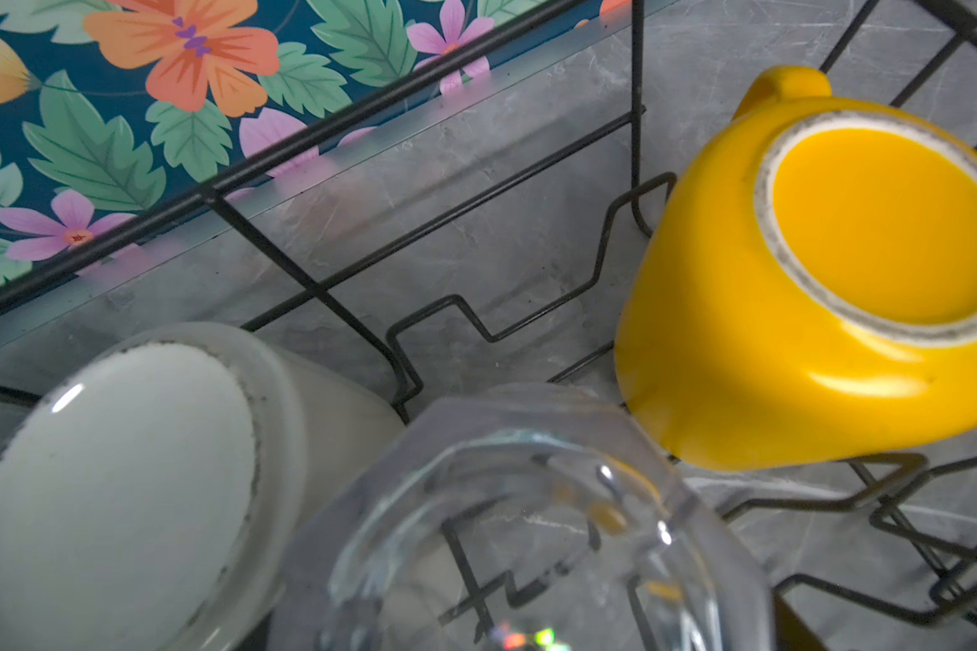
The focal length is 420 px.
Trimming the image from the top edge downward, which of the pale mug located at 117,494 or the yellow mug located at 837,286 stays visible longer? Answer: the pale mug
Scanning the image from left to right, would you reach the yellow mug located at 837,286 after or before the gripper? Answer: after
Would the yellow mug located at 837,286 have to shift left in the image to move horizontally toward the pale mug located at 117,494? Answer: yes
